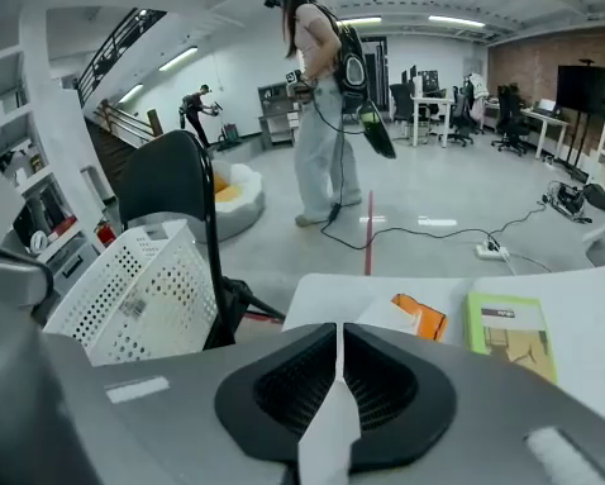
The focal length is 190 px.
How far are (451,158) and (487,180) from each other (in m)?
0.708

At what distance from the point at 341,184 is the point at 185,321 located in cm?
126.7

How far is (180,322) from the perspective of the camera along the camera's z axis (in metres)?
0.321

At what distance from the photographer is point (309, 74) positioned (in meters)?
0.770

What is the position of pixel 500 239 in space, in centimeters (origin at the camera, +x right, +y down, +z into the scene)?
(120.0, 0.6, 79.2)

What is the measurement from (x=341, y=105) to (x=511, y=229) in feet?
4.574

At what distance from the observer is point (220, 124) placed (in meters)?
3.949

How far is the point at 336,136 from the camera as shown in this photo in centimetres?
105.6

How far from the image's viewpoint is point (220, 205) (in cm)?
135.4

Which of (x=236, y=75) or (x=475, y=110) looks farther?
(x=236, y=75)

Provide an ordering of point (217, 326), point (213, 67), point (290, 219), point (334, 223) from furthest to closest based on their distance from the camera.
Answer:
point (213, 67) → point (290, 219) → point (334, 223) → point (217, 326)

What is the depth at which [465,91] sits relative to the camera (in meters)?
1.674

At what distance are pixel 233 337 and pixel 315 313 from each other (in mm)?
203

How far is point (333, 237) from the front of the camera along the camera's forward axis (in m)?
1.203

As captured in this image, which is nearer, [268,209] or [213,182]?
[213,182]

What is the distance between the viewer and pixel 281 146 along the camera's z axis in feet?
12.200

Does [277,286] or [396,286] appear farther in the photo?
[277,286]

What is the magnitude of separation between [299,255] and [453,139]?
11.690 feet

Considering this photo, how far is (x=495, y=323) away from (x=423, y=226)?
1.022m

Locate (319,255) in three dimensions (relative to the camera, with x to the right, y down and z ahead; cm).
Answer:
(9.8, 7.5, 111.4)

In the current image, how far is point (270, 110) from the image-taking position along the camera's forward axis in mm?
3472

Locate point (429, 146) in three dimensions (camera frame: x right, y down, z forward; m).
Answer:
(1.958, -1.523, 2.352)

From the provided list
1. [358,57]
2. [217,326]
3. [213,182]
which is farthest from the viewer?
[358,57]
